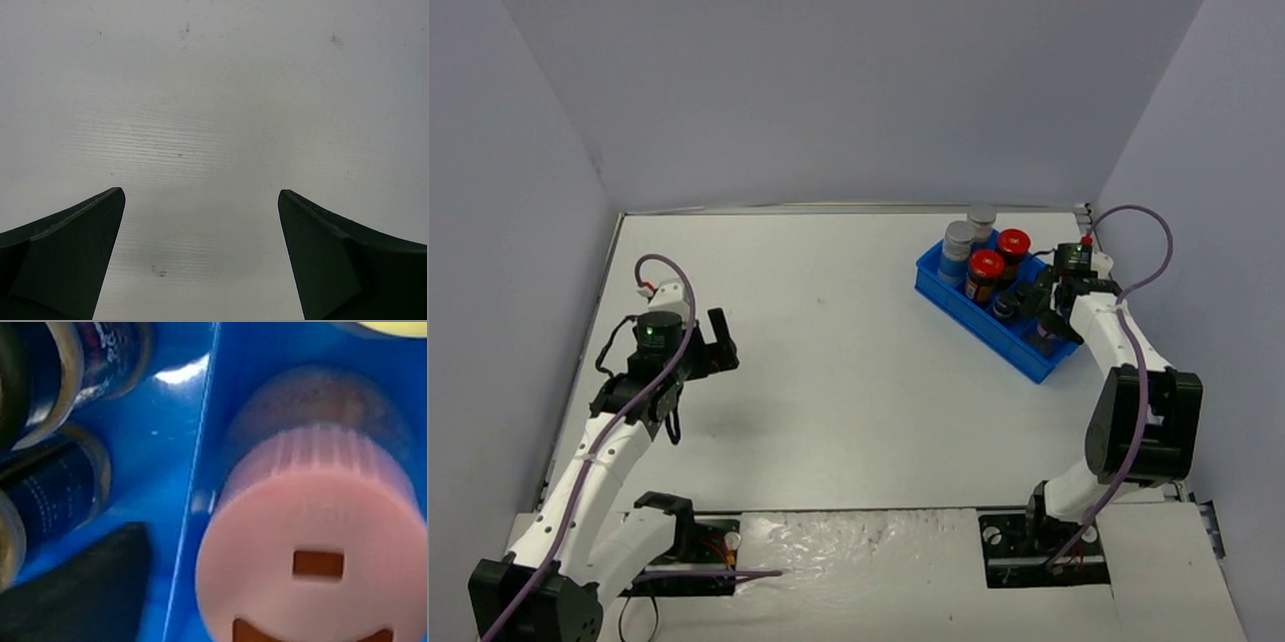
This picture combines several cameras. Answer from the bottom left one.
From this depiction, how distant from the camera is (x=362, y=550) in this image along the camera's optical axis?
0.376 ft

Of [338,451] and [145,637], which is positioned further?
[145,637]

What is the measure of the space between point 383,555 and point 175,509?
5.19 inches

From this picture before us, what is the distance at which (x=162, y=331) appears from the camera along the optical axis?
0.724 feet

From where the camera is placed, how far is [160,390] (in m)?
0.227

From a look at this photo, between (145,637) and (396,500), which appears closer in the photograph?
(396,500)

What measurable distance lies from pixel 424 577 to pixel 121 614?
0.060 m

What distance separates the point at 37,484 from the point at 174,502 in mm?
63

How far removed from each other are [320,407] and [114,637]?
0.073 meters

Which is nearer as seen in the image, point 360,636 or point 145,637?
point 360,636

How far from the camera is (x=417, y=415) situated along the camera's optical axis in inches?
8.40

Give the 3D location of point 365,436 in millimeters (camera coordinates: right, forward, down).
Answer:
(32, 133, -10)

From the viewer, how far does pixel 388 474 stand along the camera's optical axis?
119mm

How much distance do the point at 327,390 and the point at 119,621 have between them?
86mm

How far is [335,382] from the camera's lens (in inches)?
7.46

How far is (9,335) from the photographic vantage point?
12.4cm

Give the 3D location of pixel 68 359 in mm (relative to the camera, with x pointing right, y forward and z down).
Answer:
(-32, 148, -27)

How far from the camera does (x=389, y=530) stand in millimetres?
113

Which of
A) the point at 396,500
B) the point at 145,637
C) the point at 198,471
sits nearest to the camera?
the point at 396,500

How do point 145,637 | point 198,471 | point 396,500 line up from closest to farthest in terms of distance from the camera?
point 396,500, point 198,471, point 145,637

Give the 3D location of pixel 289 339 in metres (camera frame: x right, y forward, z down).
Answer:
(0.026, 0.215, -0.048)

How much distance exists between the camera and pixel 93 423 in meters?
0.235

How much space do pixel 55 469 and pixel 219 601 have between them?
9.3 cm
